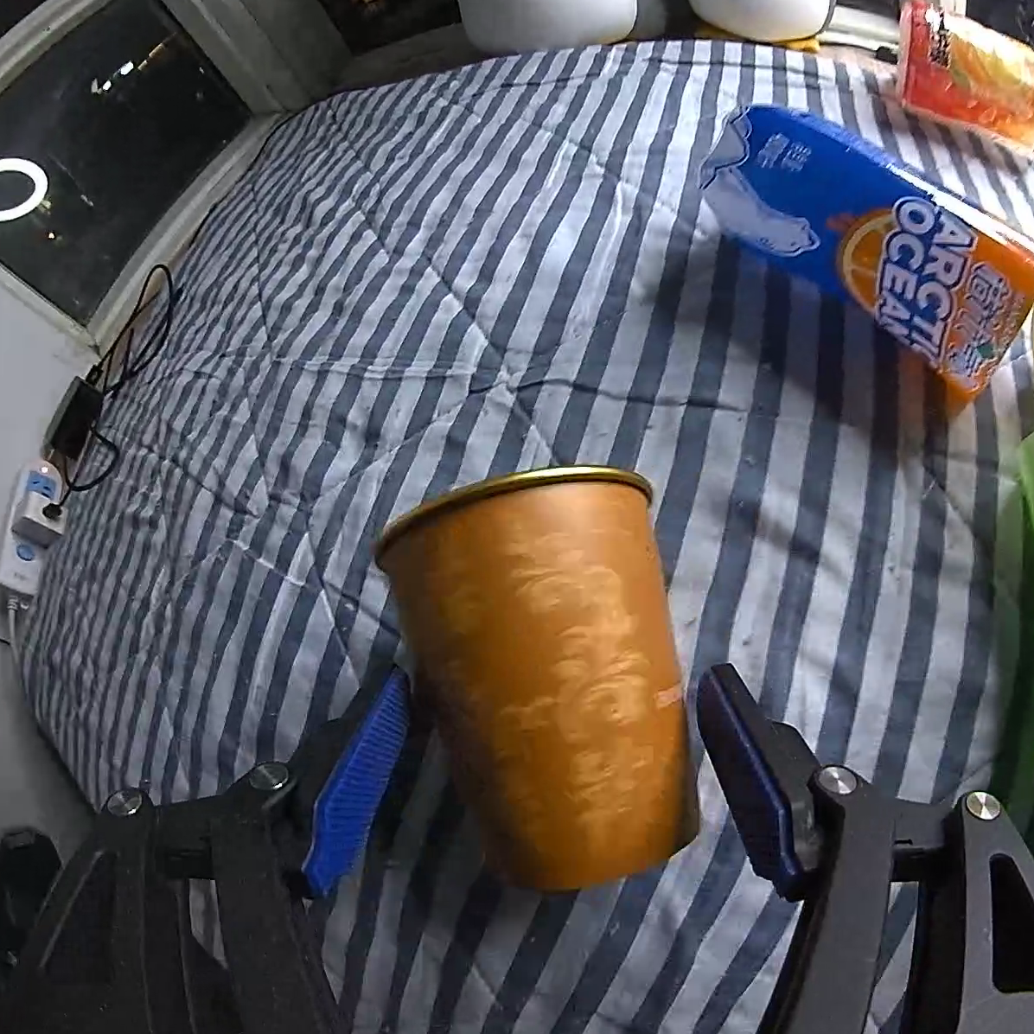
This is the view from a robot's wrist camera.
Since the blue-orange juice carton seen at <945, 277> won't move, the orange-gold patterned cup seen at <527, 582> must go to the right in the image to meet it.
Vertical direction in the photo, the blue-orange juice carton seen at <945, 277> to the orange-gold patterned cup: down.
